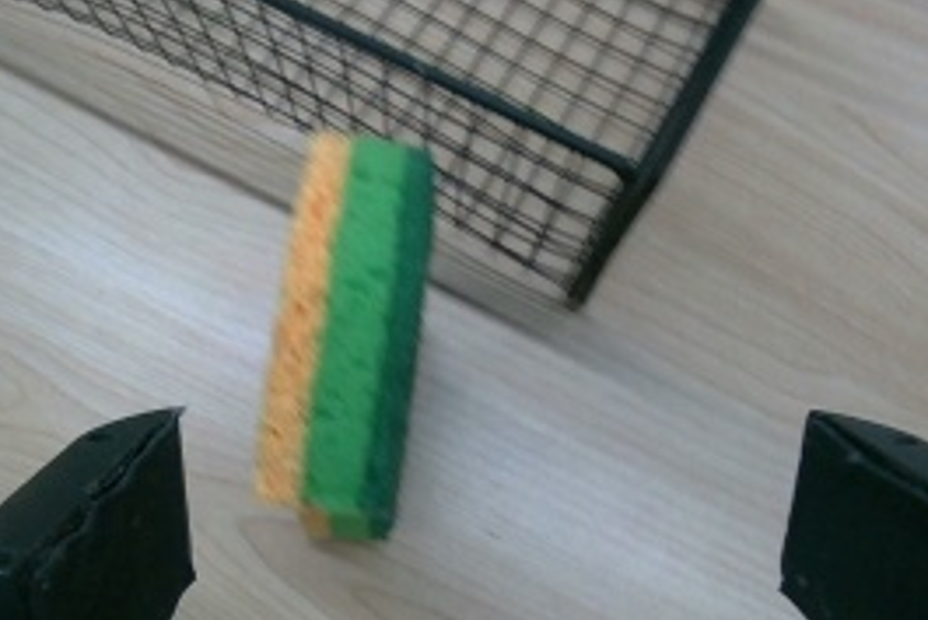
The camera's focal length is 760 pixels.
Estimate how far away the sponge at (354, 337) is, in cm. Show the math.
True span ≈ 2.5 cm
Edges: (278, 327), (413, 346)
Span in pixels = √((413 − 278)² + (346 − 327)²) = 136 px
Depth = focal length × true span ÷ span in pixels = 760 × 2.5 ÷ 136 = 14.0 cm
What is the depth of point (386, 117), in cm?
26.4
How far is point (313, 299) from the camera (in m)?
0.14
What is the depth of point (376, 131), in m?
0.26
